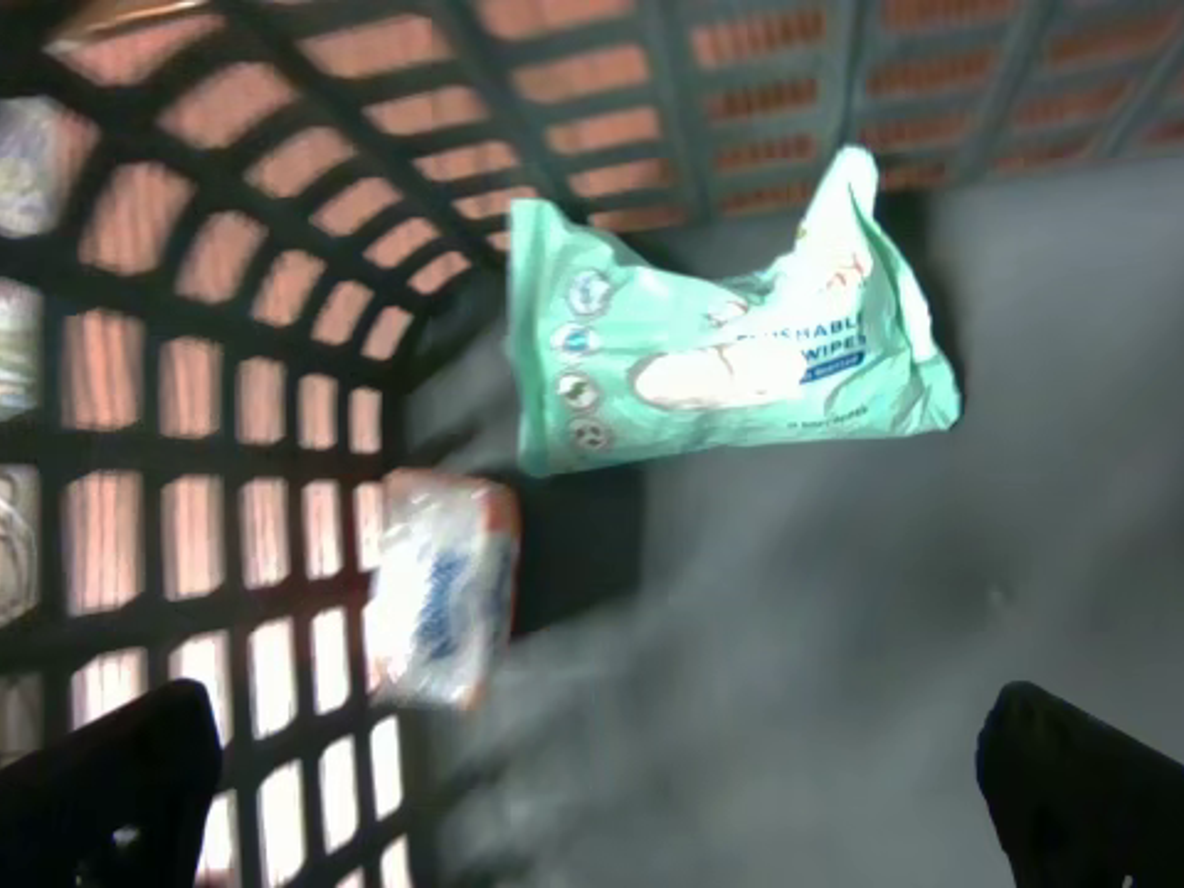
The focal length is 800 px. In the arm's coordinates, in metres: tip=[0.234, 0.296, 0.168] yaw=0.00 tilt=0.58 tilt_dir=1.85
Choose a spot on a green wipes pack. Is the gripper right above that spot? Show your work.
Green wipes pack: at (669, 361)
Spot straight below the gripper: (682, 603)
Gap right in the picture ≈ 0.000 m
Gap up in the picture ≈ 0.067 m
Picture right, in the arm's axes = (cos(yaw), sin(yaw)) = (cos(0.00), sin(0.00)) = (1.000, 0.000)
Picture up, in the arm's axes = (-sin(yaw), cos(yaw)) = (0.000, 1.000)
Move = gap right × picture right + gap up × picture up = 0.000 × (1.000, 0.000) + 0.067 × (0.000, 1.000) = (0.000, 0.067) m
Target = tip + move = (0.234, 0.296) + (0.000, 0.067) = (0.234, 0.363) m
Length of the move = √(0.000² + 0.067²) = 0.067 m
Lined up (within 0.02 m)? 0.067 ≥ 0.02, so no
